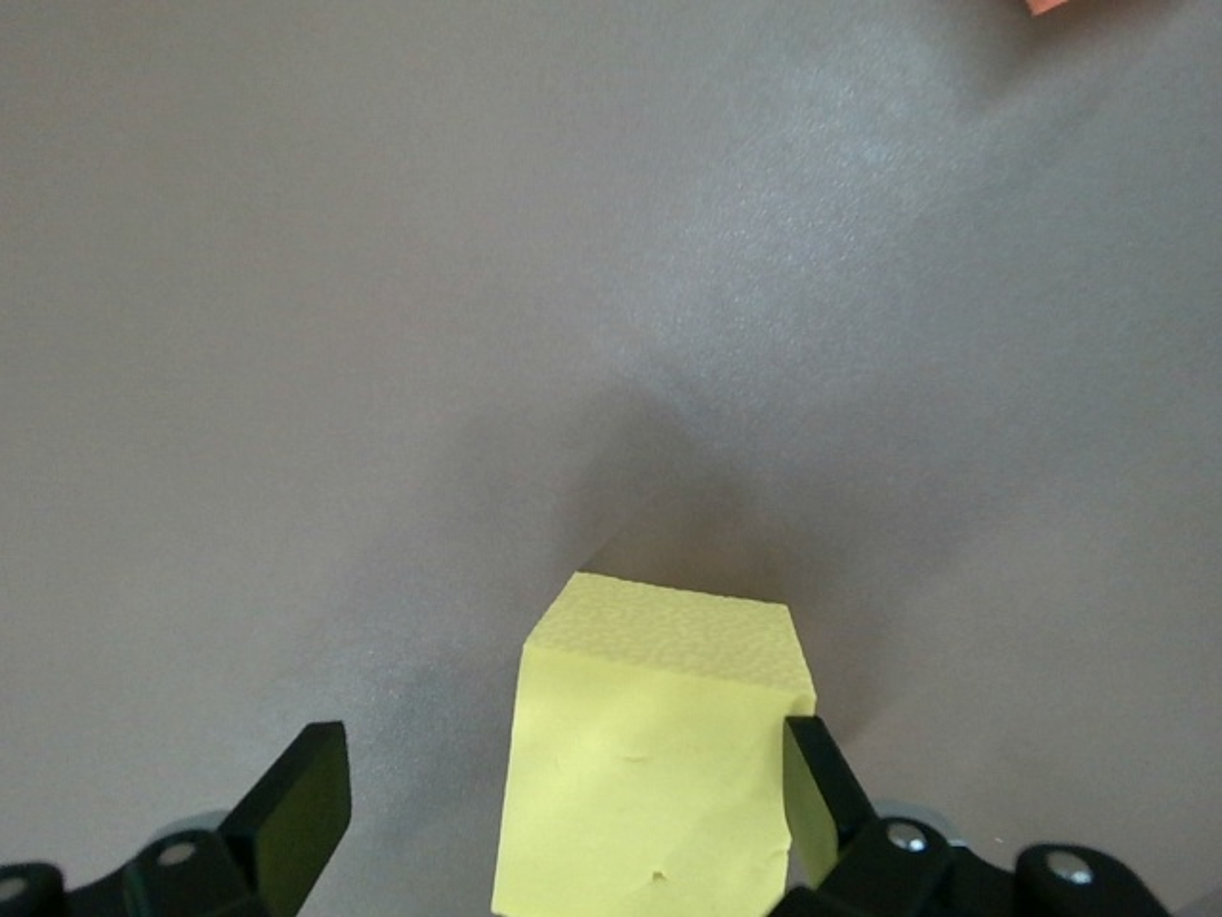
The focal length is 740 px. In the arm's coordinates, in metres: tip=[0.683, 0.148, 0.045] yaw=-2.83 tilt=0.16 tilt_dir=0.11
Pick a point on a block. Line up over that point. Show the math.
Block: at (659, 692)
Going straight down, the gripper lands at: (567, 730)
Gap right in the picture ≈ 0.021 m
Gap up in the picture ≈ 0.013 m
Picture right, in the arm's axes = (cos(yaw), sin(yaw)) = (cos(-2.83), sin(-2.83)) = (-0.952, -0.307)
Picture up, in the arm's axes = (-sin(yaw), cos(yaw)) = (0.307, -0.952)
Move = gap right · picture right + gap up · picture up = 0.021 · (-0.952, -0.307) + 0.013 · (0.307, -0.952) = (-0.016, -0.019) m
Target = tip + move = (0.683, 0.148) + (-0.016, -0.019) = (0.667, 0.129) m
Length of the move = √((-0.016)² + (-0.019)²) = 0.025 m
Lined up to begin with (within 0.02 m)? 0.025 ≥ 0.02, so no
